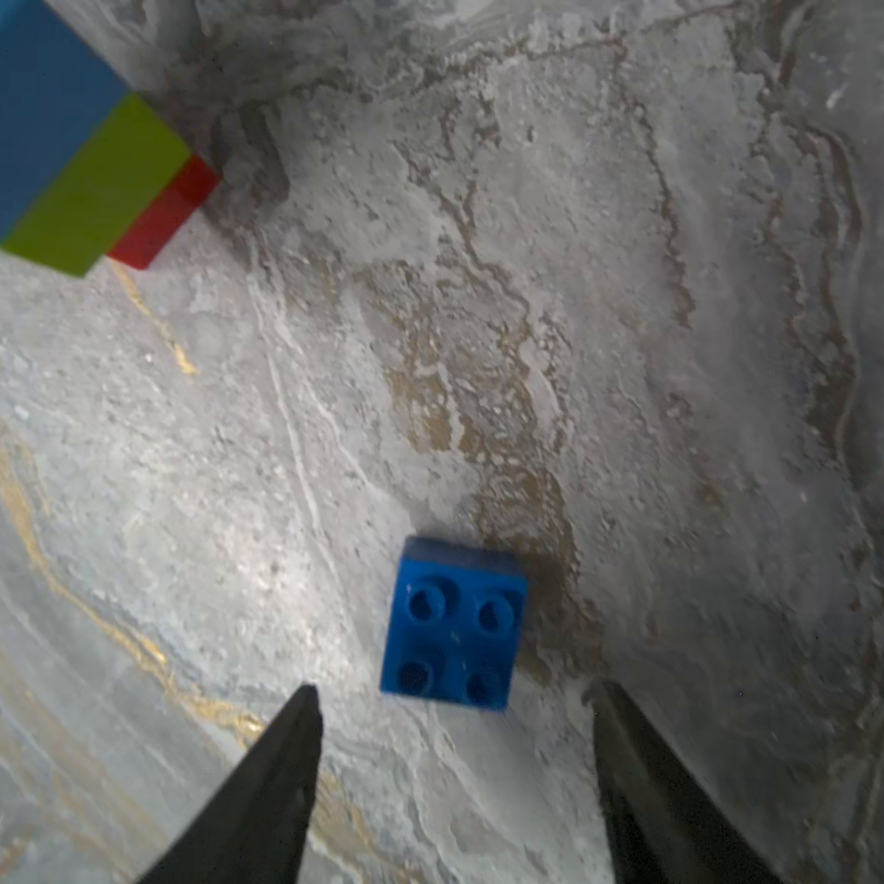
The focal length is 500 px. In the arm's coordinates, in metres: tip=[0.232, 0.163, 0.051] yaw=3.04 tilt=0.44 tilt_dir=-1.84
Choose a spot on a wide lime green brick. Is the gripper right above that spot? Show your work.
Wide lime green brick: at (133, 155)
Spot straight below the gripper: (458, 654)
Gap right in the image ≈ -0.058 m
Gap up in the image ≈ 0.095 m
Image right, in the arm's axes = (cos(yaw), sin(yaw)) = (cos(3.04), sin(3.04)) = (-0.995, 0.101)
Image up, in the arm's axes = (-sin(yaw), cos(yaw)) = (-0.101, -0.995)
Move = gap right * image right + gap up * image up = -0.058 * (-0.995, 0.101) + 0.095 * (-0.101, -0.995) = (0.048, -0.100) m
New position = tip + move = (0.232, 0.163) + (0.048, -0.100) = (0.280, 0.063) m
Length of the move = sqrt(0.048^2 + (-0.100)^2) = 0.111 m
Lined up (within 0.02 m)? 0.111 >= 0.02, so no
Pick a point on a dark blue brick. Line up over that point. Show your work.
Dark blue brick: at (462, 591)
Spot straight below the gripper: (458, 654)
Gap right in the image ≈ 0.002 m
Gap up in the image ≈ 0.014 m
Image right, in the arm's axes = (cos(yaw), sin(yaw)) = (cos(3.04), sin(3.04)) = (-0.995, 0.101)
Image up, in the arm's axes = (-sin(yaw), cos(yaw)) = (-0.101, -0.995)
Move = gap right * image right + gap up * image up = 0.002 * (-0.995, 0.101) + 0.014 * (-0.101, -0.995) = (-0.003, -0.014) m
New position = tip + move = (0.232, 0.163) + (-0.003, -0.014) = (0.229, 0.149) m
Length of the move = sqrt((-0.003)^2 + (-0.014)^2) = 0.014 m
Lined up before the move (within 0.02 m)? 0.014 < 0.02, so yes
